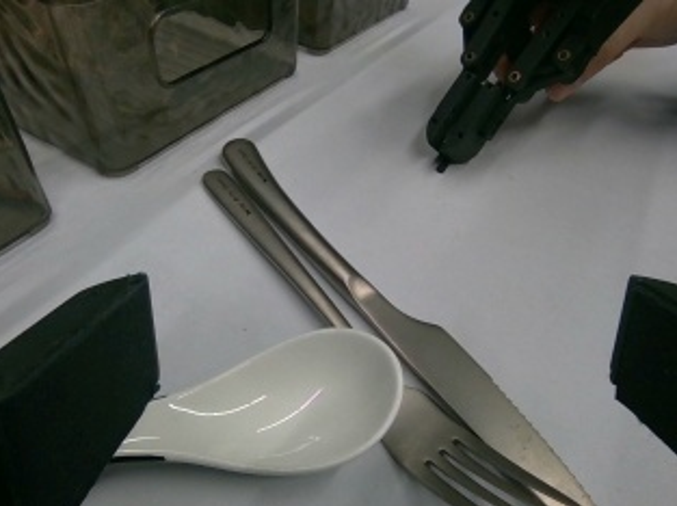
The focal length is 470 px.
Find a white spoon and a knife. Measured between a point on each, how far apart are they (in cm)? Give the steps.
White spoon: pixel (295, 411), depth ~ 13.8 cm
Knife: pixel (431, 353), depth ~ 16.6 cm
Gap in the image plane ~ 4.7 cm
Depth gap = 16.6 - 13.8 = 2.8 cm
Total distance = sqrt(gap in the image plane**2 + depth gap**2) = sqrt(4.7**2 + 2.8**2) = 5.5 cm
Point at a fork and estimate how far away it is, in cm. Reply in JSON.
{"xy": [437, 450], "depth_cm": 14.1}
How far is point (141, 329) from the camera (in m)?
0.081
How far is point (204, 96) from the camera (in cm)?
23.9
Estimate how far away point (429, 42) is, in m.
0.363
